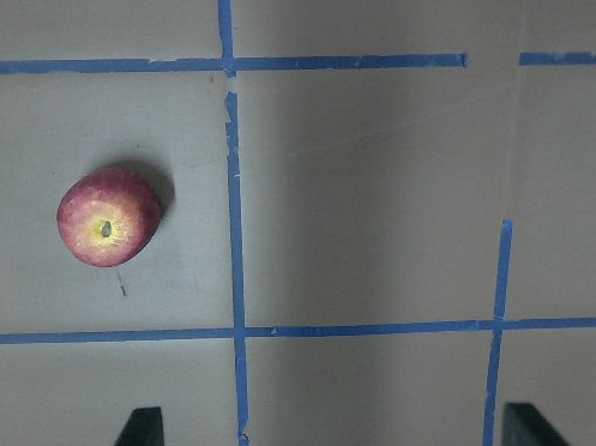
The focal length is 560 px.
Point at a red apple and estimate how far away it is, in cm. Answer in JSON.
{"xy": [108, 215], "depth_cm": 41.1}
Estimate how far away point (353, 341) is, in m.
0.513
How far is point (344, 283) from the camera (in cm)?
49.8
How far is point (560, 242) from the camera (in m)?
0.493
